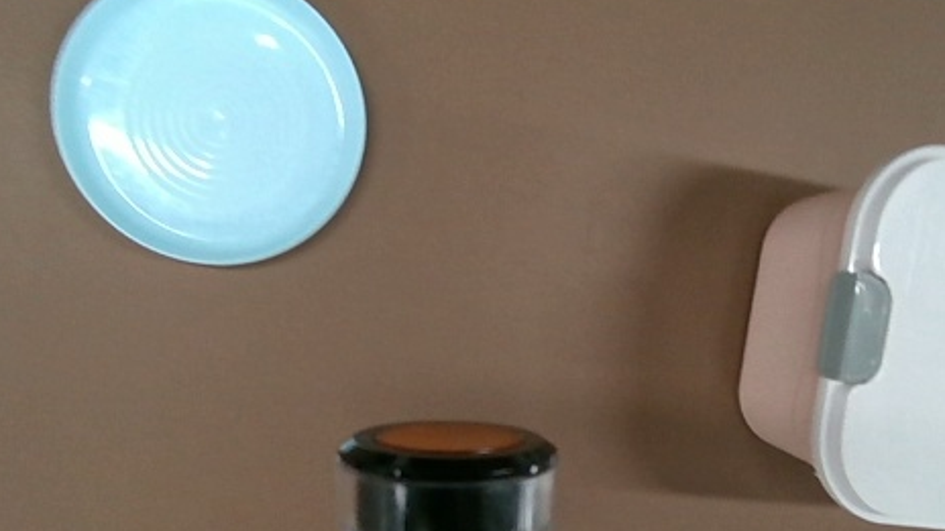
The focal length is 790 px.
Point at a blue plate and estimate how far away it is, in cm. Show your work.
Location: (206, 94)
Opposite edges: (104, 216), (312, 9)
Apparent size = sqrt((312 - 104)^2 + (216 - 9)^2) = 293 px
Physical size: about 18.5 cm
Distance from the camera = focal length * physical size / apparent size = 790 * 18.5 / 293 = 49.9 cm
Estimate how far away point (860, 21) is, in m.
0.627
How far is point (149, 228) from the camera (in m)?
0.499
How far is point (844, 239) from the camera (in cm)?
47.7
